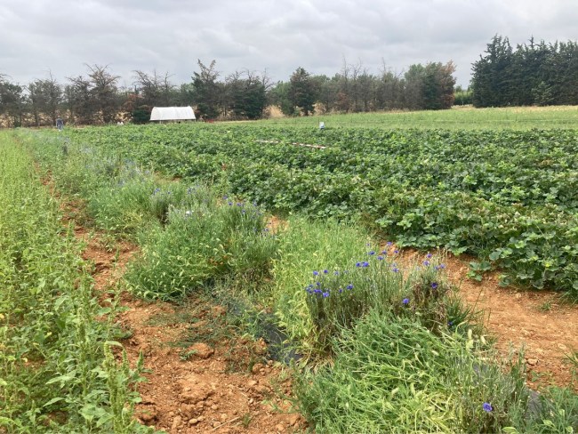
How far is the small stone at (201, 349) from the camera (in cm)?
320.0
